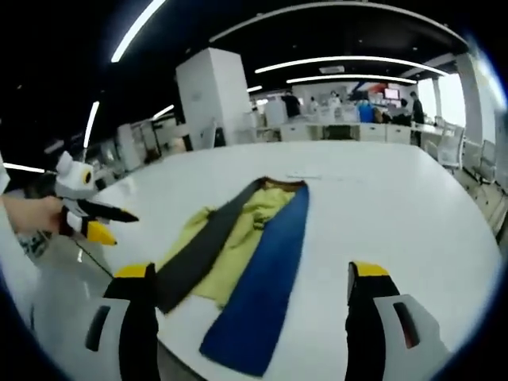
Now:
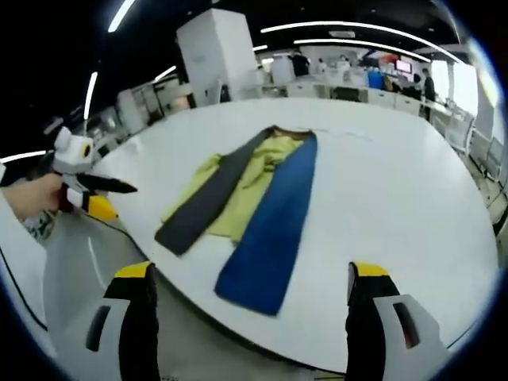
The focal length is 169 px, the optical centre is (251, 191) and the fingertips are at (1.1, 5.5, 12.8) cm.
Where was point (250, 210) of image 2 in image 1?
[237, 272]
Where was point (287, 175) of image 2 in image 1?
[277, 232]
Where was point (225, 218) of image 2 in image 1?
[212, 279]
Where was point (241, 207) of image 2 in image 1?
[228, 268]
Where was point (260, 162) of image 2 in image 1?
[249, 219]
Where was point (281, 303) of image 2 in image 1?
[268, 364]
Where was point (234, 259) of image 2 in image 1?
[219, 322]
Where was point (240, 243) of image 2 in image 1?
[226, 307]
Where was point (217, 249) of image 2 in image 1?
[203, 311]
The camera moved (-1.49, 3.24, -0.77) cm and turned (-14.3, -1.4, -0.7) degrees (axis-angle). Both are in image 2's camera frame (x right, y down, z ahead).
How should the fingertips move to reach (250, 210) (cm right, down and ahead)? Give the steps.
Match in image 1: (237, 272)
Lens distortion: too large to triangulate
Estimated depth ≈ 27.5 cm
Right of the camera = (x − centre x) × depth ÷ focal length = (250 − 251) × 27.5 ÷ 169 = -0.2 cm
Down from the camera = (y − centre y) × depth ÷ focal length = (210 − 191) × 27.5 ÷ 169 = 3.1 cm
From the fingertips = (right, down, depth) − fingertips = (-0.2, 3.1, 27.5) − (1.1, 5.5, 12.8) = (-1.3, -2.4, 14.7) cm
Would the fingertips close on that exact spot? no
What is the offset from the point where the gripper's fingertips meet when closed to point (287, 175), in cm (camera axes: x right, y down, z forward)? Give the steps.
Match in image 1: (277, 232)
Lens distortion: too large to triangulate
Estimated depth ≈ 29.9 cm
Right of the camera ≈ 6.6 cm
Down from the camera ≈ -2.8 cm
From the fingertips = (right, down, depth) − fingertips = (6.6, -2.8, 29.9) − (1.1, 5.5, 12.8) = (5.5, -8.3, 17.1) cm
Would the fingertips close on that exact spot? no
